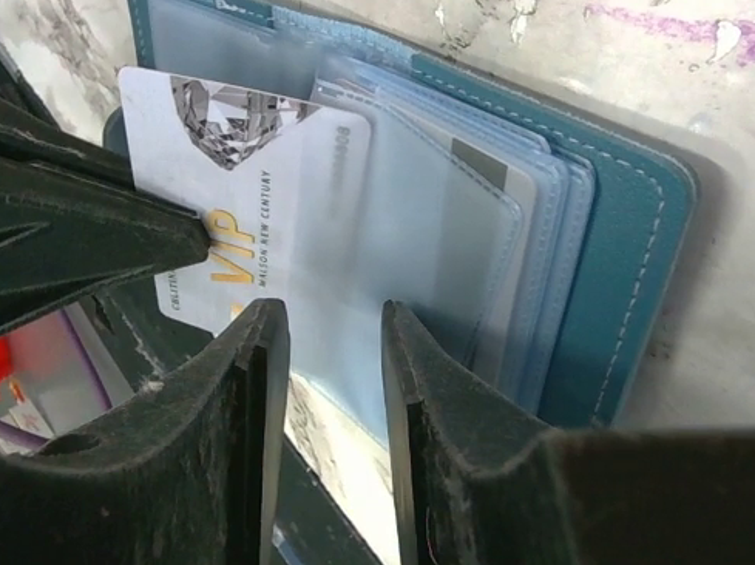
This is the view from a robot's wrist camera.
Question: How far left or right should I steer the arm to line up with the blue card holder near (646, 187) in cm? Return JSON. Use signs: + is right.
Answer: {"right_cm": 4.7}

